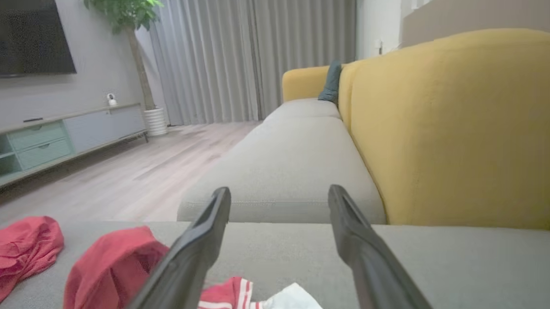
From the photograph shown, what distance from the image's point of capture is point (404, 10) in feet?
4.95

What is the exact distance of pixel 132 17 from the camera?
3.07 meters

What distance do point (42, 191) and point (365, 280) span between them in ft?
8.30

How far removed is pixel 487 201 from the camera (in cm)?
44.8

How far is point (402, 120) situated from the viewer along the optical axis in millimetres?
511

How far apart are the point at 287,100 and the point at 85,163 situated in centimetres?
225.0

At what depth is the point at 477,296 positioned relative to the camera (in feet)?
0.83

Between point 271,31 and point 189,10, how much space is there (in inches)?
48.92

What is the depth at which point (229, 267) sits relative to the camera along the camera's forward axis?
33.2 centimetres

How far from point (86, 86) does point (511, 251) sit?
351.3 centimetres

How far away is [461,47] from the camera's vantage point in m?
0.43

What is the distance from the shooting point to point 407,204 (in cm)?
51.9

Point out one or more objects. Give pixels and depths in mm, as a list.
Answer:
- TV cabinet (35, 139): 1852 mm
- garment (103, 273): 171 mm

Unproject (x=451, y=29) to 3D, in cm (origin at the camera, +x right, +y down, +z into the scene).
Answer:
(68.3, -48.7, 95.3)

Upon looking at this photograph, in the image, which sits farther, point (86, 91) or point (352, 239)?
point (86, 91)

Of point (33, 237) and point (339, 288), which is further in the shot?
point (33, 237)

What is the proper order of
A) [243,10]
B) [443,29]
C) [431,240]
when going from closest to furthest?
[431,240], [443,29], [243,10]

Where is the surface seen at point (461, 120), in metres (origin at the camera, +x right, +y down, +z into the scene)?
(0.329, -0.060, 0.425)
